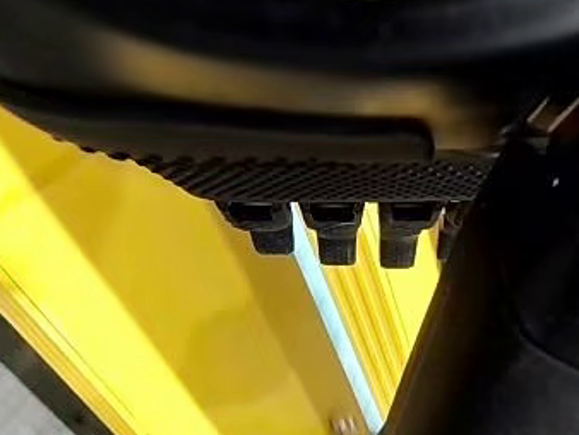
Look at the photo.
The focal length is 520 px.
measured depth of pixel (324, 105) (inches) = 2.5
depth reading for pixel (406, 180) (inches) = 3.5
pixel (72, 96) camera depth (inches) = 2.7
est. distance pixel (173, 4) to pixel (127, 153) (inches) = 1.1
depth of pixel (127, 153) (inches) = 3.2
